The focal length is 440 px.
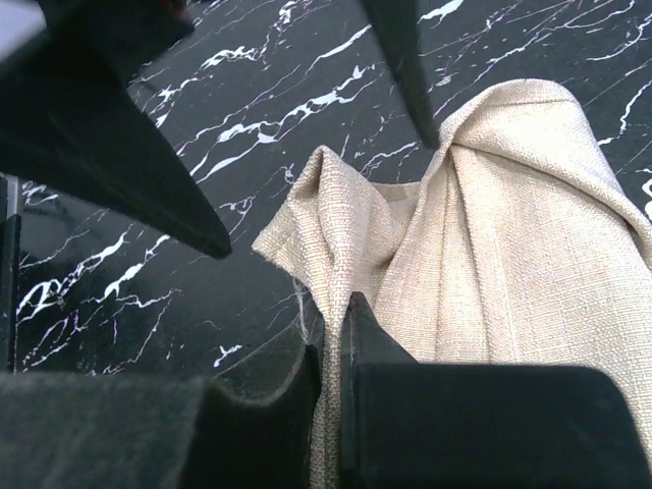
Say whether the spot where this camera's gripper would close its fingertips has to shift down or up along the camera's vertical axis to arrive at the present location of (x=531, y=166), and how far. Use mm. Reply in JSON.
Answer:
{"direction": "up", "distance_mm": 49}

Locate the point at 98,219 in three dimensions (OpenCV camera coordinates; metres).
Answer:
(-0.161, -0.018, 0.326)

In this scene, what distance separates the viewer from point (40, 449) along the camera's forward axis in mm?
31

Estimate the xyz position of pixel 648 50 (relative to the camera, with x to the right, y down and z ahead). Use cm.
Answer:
(15.0, -9.1, 19.4)

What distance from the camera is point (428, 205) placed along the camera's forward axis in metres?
0.179

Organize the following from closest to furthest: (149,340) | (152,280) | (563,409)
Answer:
1. (563,409)
2. (149,340)
3. (152,280)

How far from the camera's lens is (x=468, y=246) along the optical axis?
17.0 centimetres

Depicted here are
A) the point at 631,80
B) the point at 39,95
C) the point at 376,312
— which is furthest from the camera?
the point at 631,80

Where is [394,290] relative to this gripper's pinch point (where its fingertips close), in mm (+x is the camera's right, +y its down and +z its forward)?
(23, -1, 20)

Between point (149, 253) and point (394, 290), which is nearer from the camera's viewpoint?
point (394, 290)

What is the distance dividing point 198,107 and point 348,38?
12.6cm

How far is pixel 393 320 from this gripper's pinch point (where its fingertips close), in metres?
0.029

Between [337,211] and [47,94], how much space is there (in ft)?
0.308

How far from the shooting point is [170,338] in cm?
23.4

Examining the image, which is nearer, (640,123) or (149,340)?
(640,123)

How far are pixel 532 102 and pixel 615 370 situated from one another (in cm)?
10.9

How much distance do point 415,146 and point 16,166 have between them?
0.549 feet

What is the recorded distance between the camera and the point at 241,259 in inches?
9.47

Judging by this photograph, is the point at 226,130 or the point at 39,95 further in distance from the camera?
the point at 226,130

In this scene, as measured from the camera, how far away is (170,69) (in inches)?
15.87

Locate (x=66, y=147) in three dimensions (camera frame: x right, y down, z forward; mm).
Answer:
(-74, -28, 132)

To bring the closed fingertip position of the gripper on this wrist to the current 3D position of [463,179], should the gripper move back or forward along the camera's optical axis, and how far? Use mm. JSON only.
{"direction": "forward", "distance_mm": 26}

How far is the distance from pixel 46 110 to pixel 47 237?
247 millimetres

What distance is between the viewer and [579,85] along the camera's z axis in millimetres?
201

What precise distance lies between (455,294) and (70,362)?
0.220m

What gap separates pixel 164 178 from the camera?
16.8 cm

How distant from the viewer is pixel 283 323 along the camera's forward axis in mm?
207
